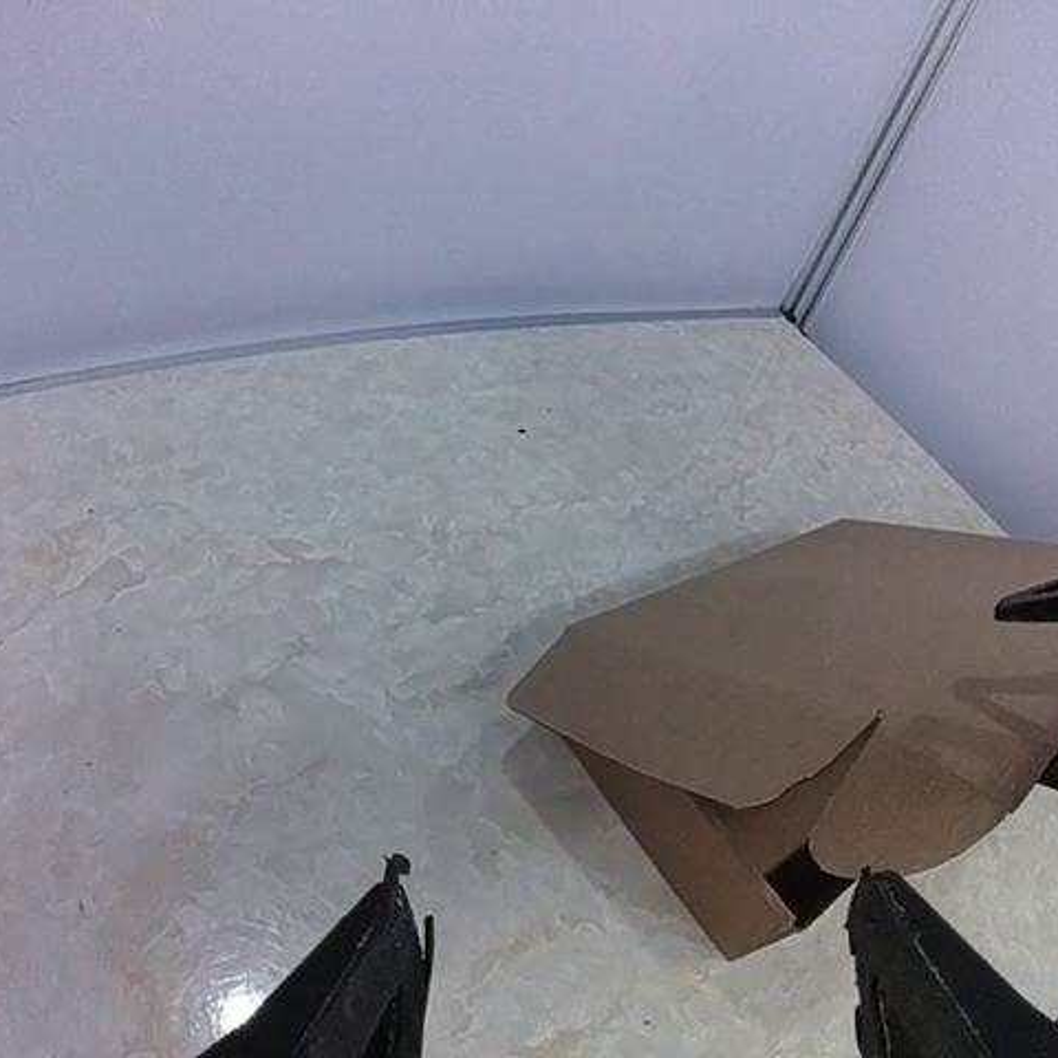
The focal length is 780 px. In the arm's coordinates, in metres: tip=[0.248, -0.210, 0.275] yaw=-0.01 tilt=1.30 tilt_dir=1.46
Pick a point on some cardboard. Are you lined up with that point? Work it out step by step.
Cardboard: pixel (719, 717)
Where the gripper would land if lowered straight down: below the image
Offset right in the image ~ 0.090 m
Offset up in the image ~ 0.141 m
Image right, in the arm's axes = (cos(yaw), sin(yaw)) = (cos(-0.01), sin(-0.01)) = (1.000, -0.010)
Image up, in the arm's axes = (-sin(yaw), cos(yaw)) = (0.010, 1.000)
Move = offset right * image right + offset up * image up = 0.090 * (1.000, -0.010) + 0.141 * (0.010, 1.000) = (0.091, 0.140) m
New position = tip + move = (0.248, -0.210) + (0.091, 0.140) = (0.339, -0.070) m
Distance to move = sqrt(0.091**2 + 0.140**2) = 0.167 m
Lined up (within 0.02 m)? 0.167 >= 0.02, so no
